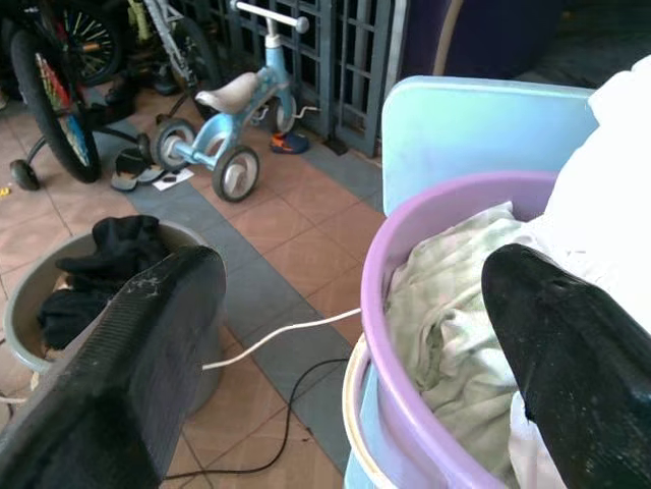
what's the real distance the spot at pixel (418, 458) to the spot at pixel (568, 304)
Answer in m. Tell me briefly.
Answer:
Looks like 0.219 m.
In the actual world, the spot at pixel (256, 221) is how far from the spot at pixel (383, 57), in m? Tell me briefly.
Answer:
That's roughly 0.623 m.
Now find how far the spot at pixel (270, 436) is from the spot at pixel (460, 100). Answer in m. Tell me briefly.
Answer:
The distance is about 0.720 m.
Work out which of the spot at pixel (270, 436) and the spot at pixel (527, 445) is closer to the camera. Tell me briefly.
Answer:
The closer one is the spot at pixel (527, 445).
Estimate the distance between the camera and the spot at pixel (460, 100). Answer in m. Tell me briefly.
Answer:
Depth: 0.440 m.
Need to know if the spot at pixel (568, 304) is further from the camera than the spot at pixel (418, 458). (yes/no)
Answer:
no
